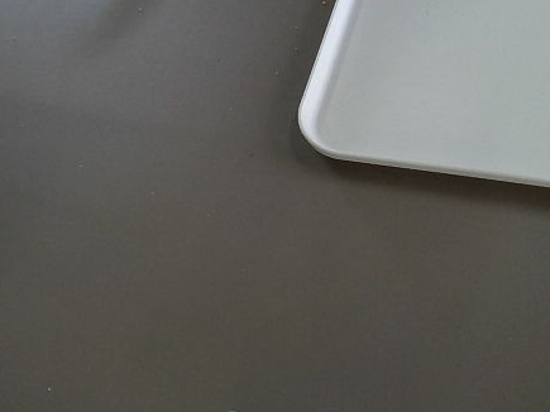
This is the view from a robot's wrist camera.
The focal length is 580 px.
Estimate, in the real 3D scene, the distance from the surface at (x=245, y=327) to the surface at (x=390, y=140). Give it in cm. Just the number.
14.5
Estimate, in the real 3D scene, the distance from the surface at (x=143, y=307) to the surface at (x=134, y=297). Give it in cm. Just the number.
0.9
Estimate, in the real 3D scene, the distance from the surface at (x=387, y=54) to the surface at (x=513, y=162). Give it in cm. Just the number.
11.3
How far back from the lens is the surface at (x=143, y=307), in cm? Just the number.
34.7
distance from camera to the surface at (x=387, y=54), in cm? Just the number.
39.9
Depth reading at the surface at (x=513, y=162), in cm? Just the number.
34.2
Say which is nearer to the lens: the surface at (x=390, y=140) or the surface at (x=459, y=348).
surface at (x=459, y=348)
